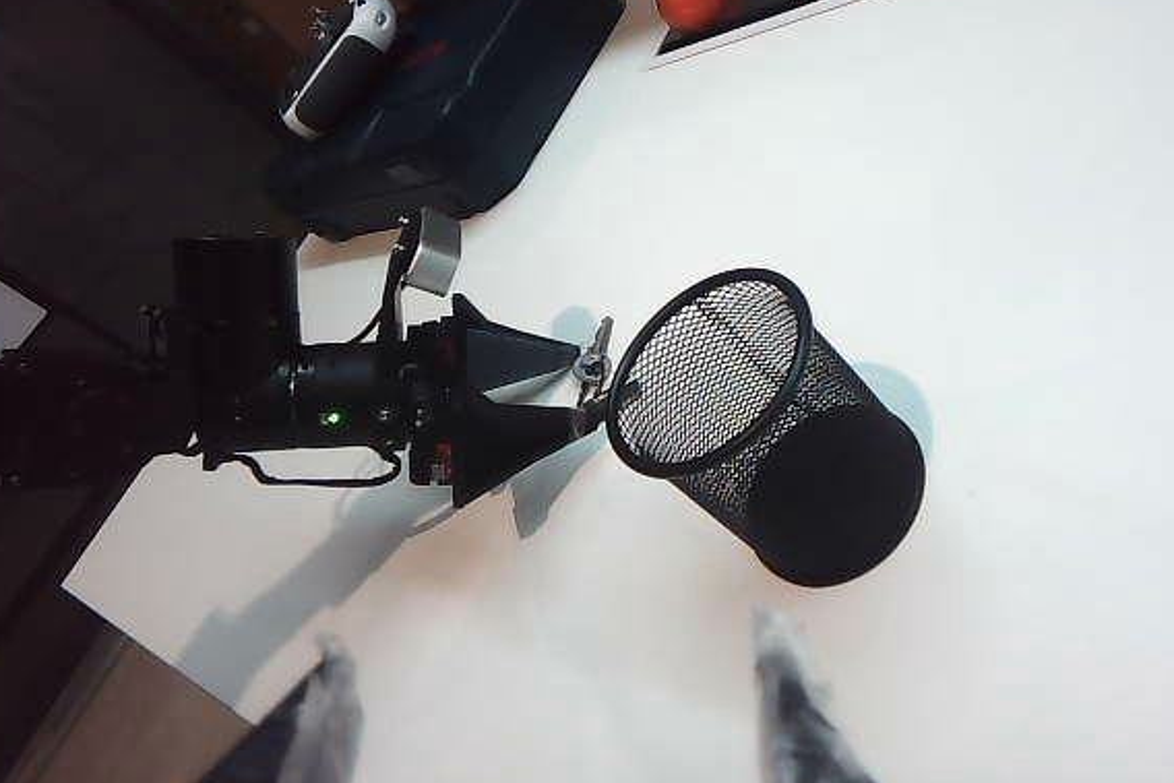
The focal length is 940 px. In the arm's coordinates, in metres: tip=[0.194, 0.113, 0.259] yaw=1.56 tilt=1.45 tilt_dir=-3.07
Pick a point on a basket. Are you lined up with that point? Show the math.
Basket: at (767, 426)
Going straight down, the gripper lands: below the image
Error right in the image ≈ -0.048 m
Error up in the image ≈ 0.164 m
Image right, in the arm's axes = (cos(yaw), sin(yaw)) = (cos(1.56), sin(1.56)) = (0.011, 1.000)
Image up, in the arm's axes = (-sin(yaw), cos(yaw)) = (-1.000, 0.011)
Move = error right × image right + error up × image up = -0.048 × (0.011, 1.000) + 0.164 × (-1.000, 0.011) = (-0.165, -0.046) m
Target = tip + move = (0.194, 0.113) + (-0.165, -0.046) = (0.029, 0.067) m
Length of the move = √((-0.165)² + (-0.046)²) = 0.171 m
Lined up (within 0.02 m)? 0.171 ≥ 0.02, so no
